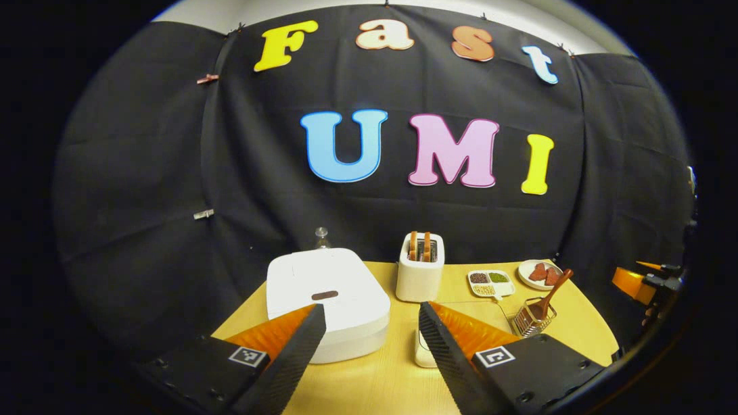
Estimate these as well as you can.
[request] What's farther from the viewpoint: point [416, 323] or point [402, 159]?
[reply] Point [402, 159].
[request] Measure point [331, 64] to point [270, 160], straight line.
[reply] 49.5 centimetres.
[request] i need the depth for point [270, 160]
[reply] 76.9 centimetres.
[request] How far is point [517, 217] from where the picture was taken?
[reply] 74.4 centimetres.
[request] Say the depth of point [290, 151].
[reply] 77.7 centimetres.
